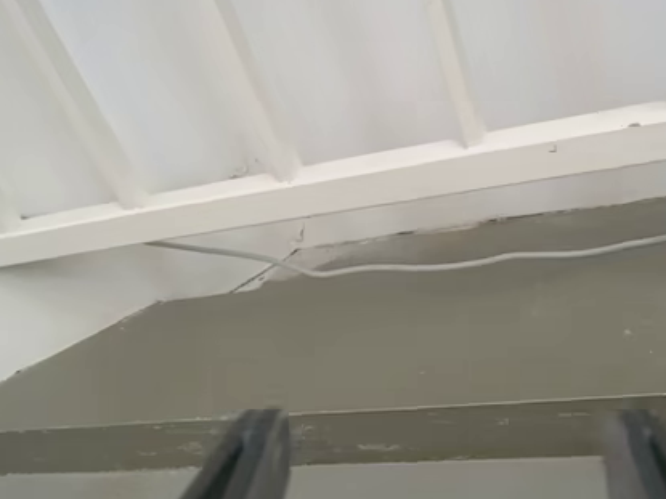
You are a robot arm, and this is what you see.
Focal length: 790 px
(1) What is the depth separation between point (50, 413) and point (154, 300), the farther of the two (centimeters)?
Solution: 15.6
(2) Depth estimate for point (560, 124), please. In centimeters, please.
Solution: 70.3
(3) Order point (119, 263) and point (580, 265) by distance to the camera: which is closest?
Solution: point (580, 265)
(4) What's the distance to point (40, 373) from the camera position (centimeters)?
Solution: 106.5
